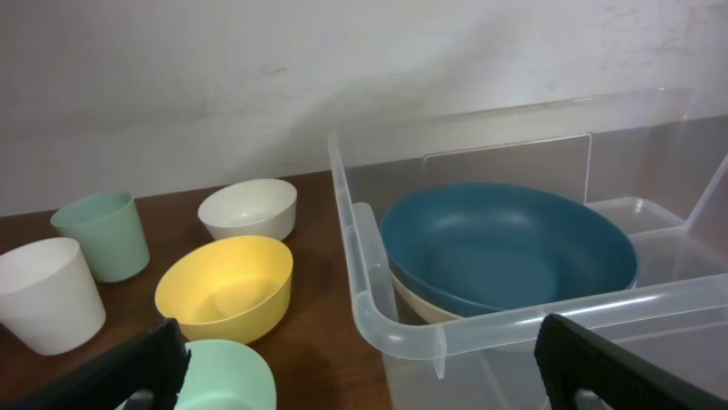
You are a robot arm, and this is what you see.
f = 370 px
Could you work out how far sideways the hand has to go to line up with the yellow bowl located at (223, 289) in centimetres?
=> Left by 14.4 cm
Quick check: the white bowl located at (248, 208) or the blue bowl located at (498, 246), which is closer to the claw?
=> The blue bowl
Relative to the gripper, is the container located at (51, 308) on the left?
=> Yes
Does the TCP fall short of the yellow bowl located at (223, 289) after 10 cm along its heading?
=> Yes
Along the approach axis only, how far from the fingertips to the container located at (51, 308) in centimetres?
=> 16.4 cm
